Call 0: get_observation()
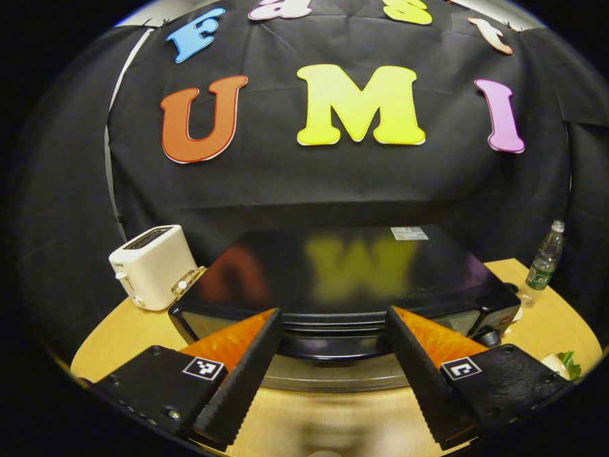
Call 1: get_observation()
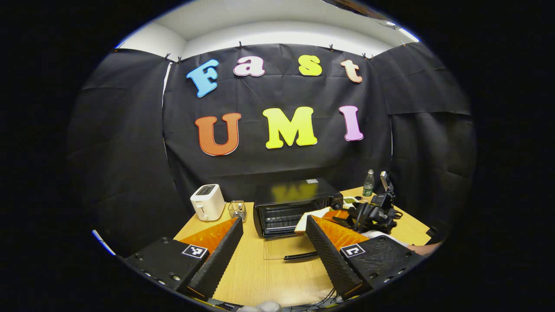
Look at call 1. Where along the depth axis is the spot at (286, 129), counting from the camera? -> 811 mm from the camera.
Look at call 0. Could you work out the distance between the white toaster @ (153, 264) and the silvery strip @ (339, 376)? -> Around 401 mm, point to point.
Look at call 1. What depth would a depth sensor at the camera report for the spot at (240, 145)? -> About 796 mm from the camera.
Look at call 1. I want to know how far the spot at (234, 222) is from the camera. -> About 125 mm.
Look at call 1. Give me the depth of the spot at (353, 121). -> Its depth is about 820 mm.
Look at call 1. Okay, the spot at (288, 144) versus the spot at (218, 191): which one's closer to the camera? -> That would be the spot at (218, 191).
